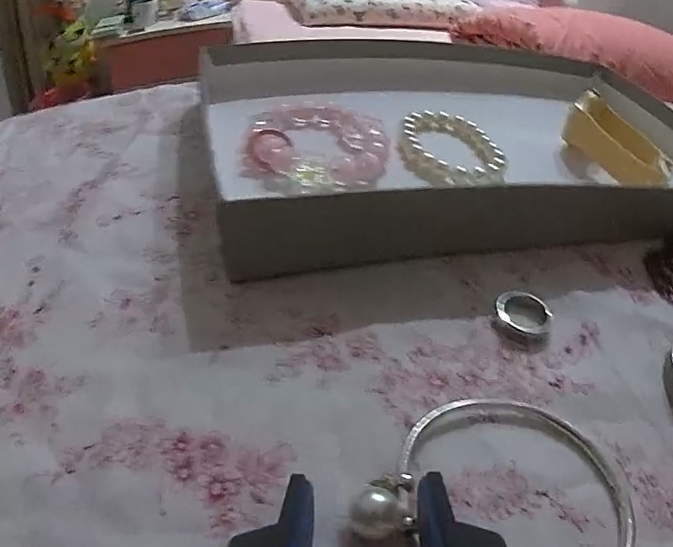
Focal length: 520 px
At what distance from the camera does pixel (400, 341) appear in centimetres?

around 17.2 centimeters

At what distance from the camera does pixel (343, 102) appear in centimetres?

around 32.8 centimeters

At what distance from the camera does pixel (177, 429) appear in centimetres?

around 14.2 centimeters

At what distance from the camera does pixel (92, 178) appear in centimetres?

around 25.3 centimeters

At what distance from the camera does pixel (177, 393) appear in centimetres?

around 15.2 centimeters

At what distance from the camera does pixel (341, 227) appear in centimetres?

around 18.5 centimeters

